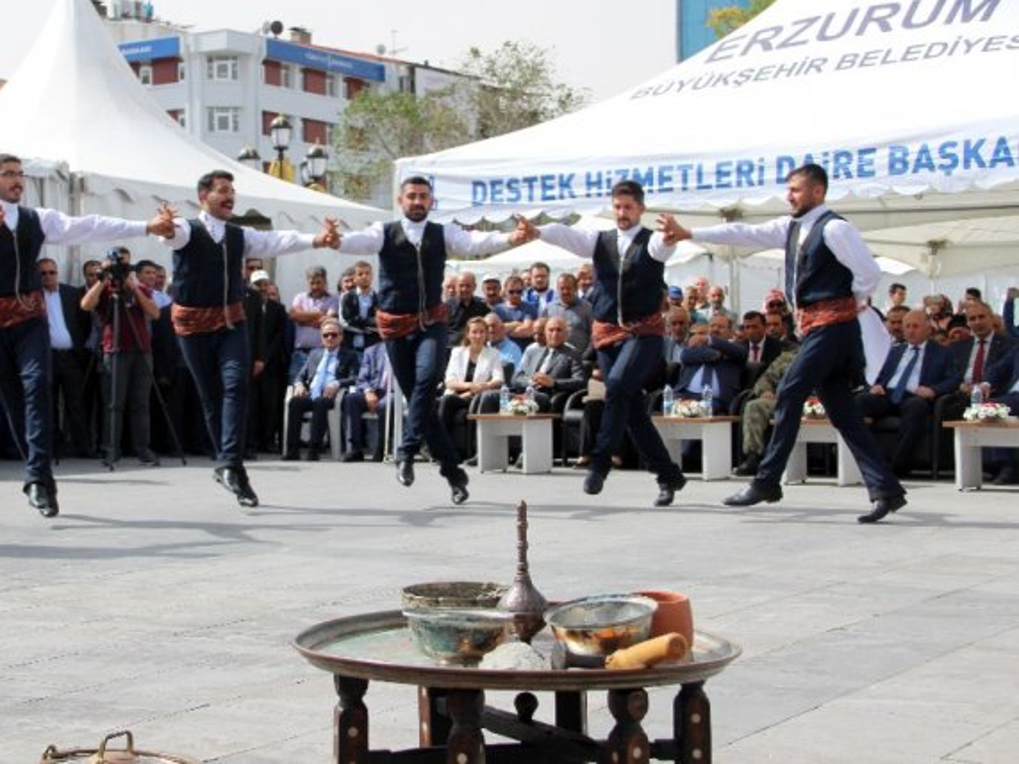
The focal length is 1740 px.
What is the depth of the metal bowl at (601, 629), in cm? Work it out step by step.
Edges: (545, 619), (657, 610)
Actual span ≈ 22.4 cm
Span in pixels = sqrt((657 - 545)^2 + (619 - 610)^2) = 112 px
Depth = focal length * actual span / span in pixels = 1740 * 22.4 / 112 = 348.0 cm
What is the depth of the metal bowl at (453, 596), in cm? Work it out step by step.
Edges: (400, 594), (503, 594)
Actual span ≈ 22.5 cm
Span in pixels = 503 - 400 = 103 px
Depth = focal length * actual span / span in pixels = 1740 * 22.5 / 103 = 380.1 cm
